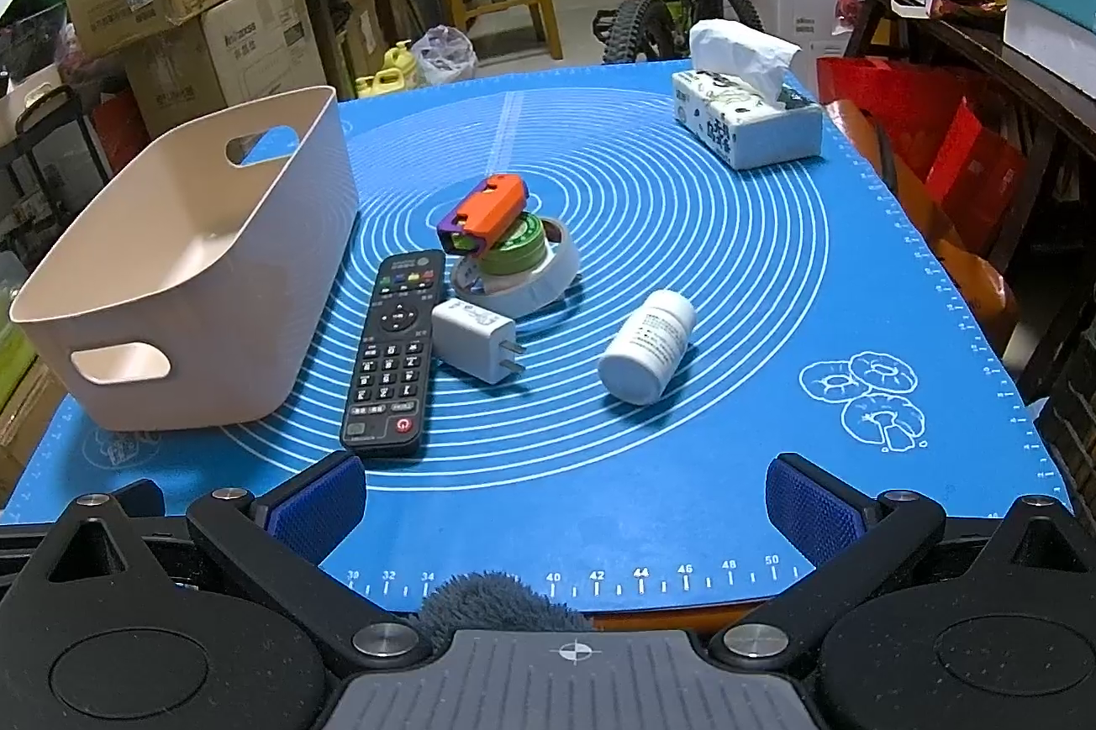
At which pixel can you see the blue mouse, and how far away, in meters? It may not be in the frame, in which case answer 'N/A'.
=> N/A
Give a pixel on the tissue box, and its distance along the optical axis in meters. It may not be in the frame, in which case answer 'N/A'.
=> (751,119), 0.49 m
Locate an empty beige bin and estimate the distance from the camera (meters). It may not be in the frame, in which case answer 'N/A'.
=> (191,279), 0.28 m
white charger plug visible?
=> Yes
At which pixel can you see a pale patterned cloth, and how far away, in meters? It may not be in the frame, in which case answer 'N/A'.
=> N/A
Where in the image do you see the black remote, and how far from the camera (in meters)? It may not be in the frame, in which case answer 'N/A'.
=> (394,349), 0.37 m
